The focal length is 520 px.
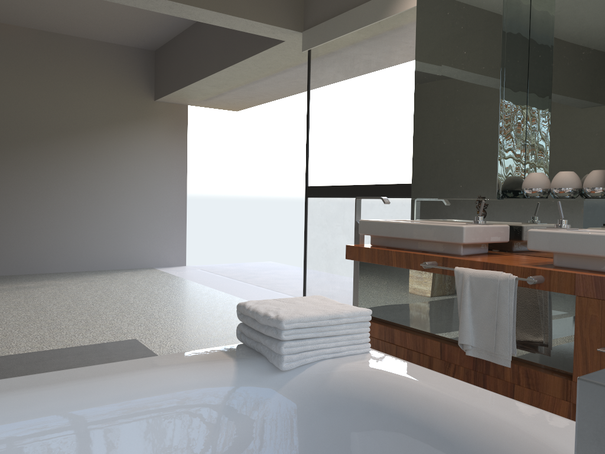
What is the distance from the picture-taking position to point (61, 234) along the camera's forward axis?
21.8 feet

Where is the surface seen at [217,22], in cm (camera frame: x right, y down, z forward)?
(-65, -153, 401)

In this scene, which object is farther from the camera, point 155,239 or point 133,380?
point 155,239

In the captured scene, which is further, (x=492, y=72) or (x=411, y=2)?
(x=411, y=2)

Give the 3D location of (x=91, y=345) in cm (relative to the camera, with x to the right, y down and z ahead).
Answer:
(-136, 80, 337)

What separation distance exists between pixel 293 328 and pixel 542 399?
1.20m

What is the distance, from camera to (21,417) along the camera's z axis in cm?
113

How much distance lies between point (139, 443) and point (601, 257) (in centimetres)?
170

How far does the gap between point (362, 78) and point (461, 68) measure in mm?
3527

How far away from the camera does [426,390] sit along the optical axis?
126 cm

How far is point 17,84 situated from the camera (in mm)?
6309

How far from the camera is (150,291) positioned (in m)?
5.40

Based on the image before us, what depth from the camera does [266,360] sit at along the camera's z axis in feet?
4.82

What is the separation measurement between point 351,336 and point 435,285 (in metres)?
1.13

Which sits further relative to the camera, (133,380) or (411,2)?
(411,2)

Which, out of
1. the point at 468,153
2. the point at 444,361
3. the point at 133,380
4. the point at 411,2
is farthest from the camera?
the point at 411,2

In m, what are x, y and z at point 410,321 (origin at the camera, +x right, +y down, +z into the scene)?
(0.55, 0.51, 2.67)

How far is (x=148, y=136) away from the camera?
7224mm

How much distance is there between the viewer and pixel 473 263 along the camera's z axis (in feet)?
7.52

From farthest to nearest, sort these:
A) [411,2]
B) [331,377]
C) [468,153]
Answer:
1. [411,2]
2. [468,153]
3. [331,377]

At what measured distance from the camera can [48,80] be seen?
6493mm

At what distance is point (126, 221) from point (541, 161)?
5681mm

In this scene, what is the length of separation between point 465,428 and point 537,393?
112 centimetres
